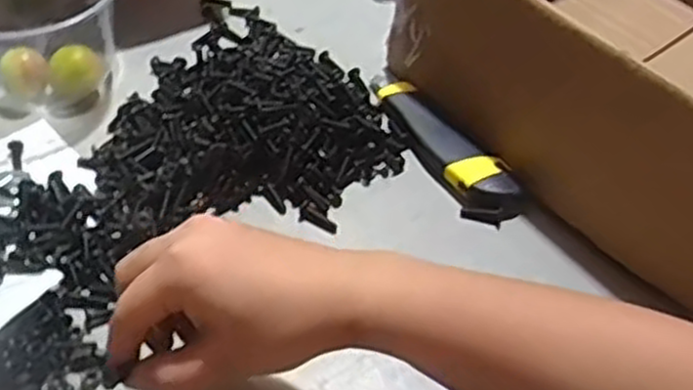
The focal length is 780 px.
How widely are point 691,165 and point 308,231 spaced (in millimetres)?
228

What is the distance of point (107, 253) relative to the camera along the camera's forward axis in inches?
18.60

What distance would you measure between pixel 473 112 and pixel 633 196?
126 millimetres

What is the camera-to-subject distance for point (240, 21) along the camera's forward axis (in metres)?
0.661

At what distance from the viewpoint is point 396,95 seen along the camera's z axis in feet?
1.946

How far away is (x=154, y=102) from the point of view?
57.7 cm

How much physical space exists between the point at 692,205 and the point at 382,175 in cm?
19.9

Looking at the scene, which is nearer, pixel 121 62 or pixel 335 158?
pixel 335 158

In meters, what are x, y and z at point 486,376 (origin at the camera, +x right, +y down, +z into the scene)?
(0.062, 0.082, 0.355)

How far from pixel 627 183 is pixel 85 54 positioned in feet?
1.253

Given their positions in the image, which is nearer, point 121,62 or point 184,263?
point 184,263

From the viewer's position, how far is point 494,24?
50.8cm

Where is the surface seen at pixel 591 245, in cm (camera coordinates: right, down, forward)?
(15.7, 3.3, 51.3)

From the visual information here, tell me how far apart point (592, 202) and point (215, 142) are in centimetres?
24.4

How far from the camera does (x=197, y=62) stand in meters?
0.610

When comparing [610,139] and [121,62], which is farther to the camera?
[121,62]

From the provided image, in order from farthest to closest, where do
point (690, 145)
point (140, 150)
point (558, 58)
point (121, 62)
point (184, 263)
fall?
point (121, 62) > point (140, 150) > point (558, 58) > point (690, 145) > point (184, 263)

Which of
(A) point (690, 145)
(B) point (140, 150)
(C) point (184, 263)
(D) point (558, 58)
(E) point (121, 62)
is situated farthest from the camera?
(E) point (121, 62)

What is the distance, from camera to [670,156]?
1.439 ft

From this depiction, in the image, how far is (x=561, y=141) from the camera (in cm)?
48.9

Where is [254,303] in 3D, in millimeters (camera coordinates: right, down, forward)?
(-40, 47, 338)

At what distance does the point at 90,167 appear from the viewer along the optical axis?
0.529 meters

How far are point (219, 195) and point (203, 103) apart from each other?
87 millimetres
